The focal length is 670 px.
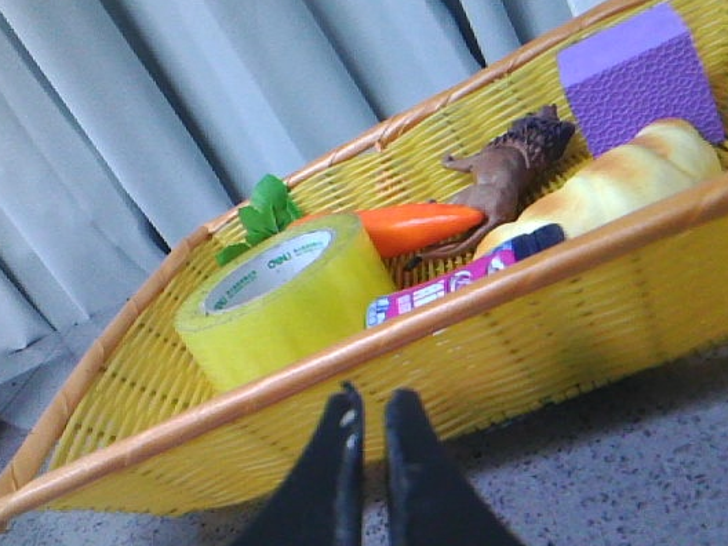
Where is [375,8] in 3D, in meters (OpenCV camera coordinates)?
(0.010, -0.232, 0.589)

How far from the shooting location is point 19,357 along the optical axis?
69.2cm

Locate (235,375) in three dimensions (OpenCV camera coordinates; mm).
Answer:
(-61, 48, 320)

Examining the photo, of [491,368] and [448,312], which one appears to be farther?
[491,368]

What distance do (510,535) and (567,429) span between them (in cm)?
17.2

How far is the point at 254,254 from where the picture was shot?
397 mm

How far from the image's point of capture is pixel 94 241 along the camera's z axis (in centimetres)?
64.9

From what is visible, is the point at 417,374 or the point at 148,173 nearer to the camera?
the point at 417,374

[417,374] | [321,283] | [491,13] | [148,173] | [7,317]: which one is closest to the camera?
[417,374]

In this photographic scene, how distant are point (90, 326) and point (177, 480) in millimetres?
460

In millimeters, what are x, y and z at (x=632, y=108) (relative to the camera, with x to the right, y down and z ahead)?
(128, -79, 323)

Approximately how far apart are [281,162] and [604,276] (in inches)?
19.30

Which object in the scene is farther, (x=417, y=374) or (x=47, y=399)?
(x=47, y=399)

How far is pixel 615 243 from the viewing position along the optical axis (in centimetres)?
17.0

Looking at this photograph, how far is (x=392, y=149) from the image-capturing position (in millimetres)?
455

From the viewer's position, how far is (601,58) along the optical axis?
0.33 meters

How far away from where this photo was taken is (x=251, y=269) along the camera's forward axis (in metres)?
0.40

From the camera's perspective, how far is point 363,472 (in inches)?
3.58

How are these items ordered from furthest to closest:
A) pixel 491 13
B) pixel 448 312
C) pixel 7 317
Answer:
pixel 7 317, pixel 491 13, pixel 448 312

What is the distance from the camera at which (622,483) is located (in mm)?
204

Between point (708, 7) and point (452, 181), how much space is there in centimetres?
17.4

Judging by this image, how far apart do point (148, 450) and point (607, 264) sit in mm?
155

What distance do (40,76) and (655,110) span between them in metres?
0.52
